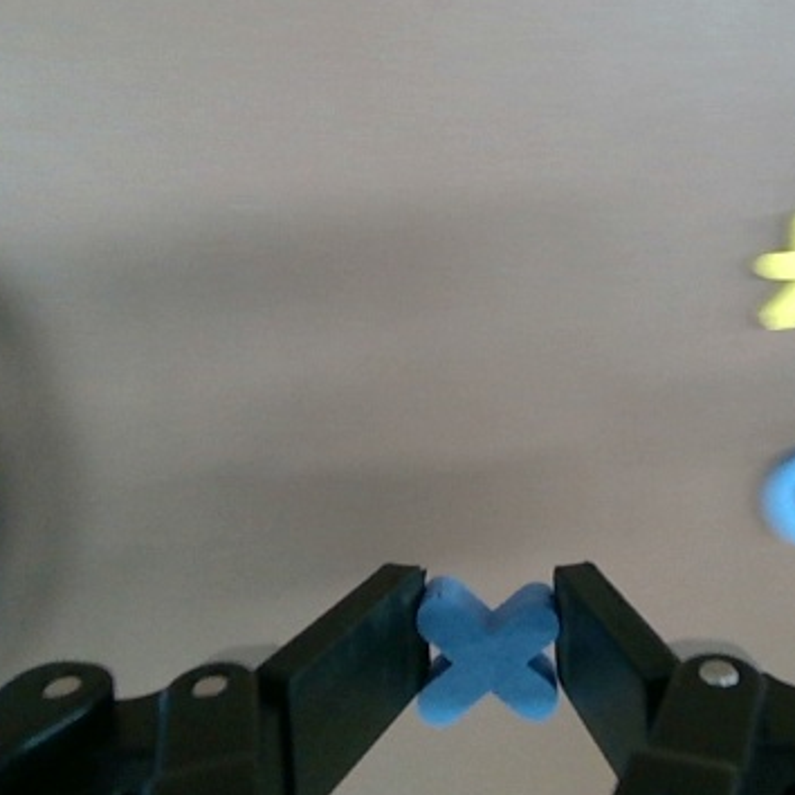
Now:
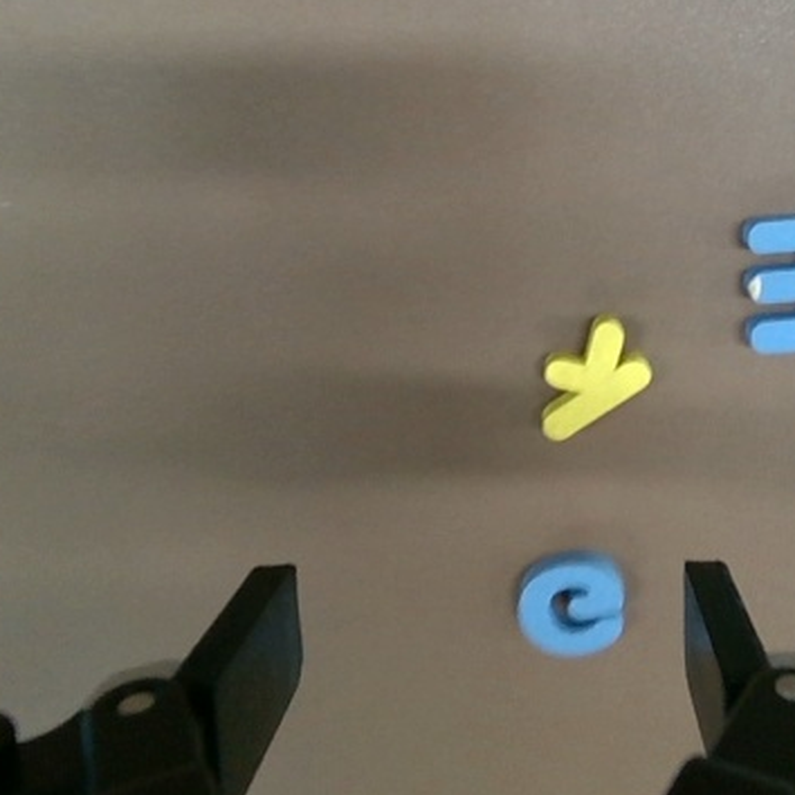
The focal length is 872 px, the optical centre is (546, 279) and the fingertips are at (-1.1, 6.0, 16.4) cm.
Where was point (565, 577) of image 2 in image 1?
out of view
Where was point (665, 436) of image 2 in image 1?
out of view
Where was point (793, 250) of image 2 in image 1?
out of view
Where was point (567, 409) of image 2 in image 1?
[790, 298]
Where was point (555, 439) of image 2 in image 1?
[783, 328]
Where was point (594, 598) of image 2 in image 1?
out of view
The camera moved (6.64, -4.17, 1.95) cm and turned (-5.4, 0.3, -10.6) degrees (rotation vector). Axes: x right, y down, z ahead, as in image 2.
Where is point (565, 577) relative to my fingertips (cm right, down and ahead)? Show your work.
In image 1: out of view, so can't triangulate
Estimated depth: about 25.3 cm
Right of the camera = (x - centre x) * depth / focal length = (565 - 546) * 25.3 / 872 = 0.6 cm
Down from the camera = (y - centre y) * depth / focal length = (577 - 279) * 25.3 / 872 = 8.6 cm
Offset = (right, down, depth) - fingertips = (0.6, 8.6, 25.3) - (-1.1, 6.0, 16.4) = (1.7, 2.6, 8.9) cm
Between the fingers? no
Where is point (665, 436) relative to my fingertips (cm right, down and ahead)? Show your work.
In image 1: out of view, so can't triangulate
Estimated depth: about 24.8 cm
Right of the camera = (x - centre x) * depth / focal length = (665 - 546) * 24.8 / 872 = 3.4 cm
Down from the camera = (y - centre y) * depth / focal length = (436 - 279) * 24.8 / 872 = 4.5 cm
Offset = (right, down, depth) - fingertips = (3.4, 4.5, 24.8) - (-1.1, 6.0, 16.4) = (4.5, -1.5, 8.4) cm
Between the fingers? no
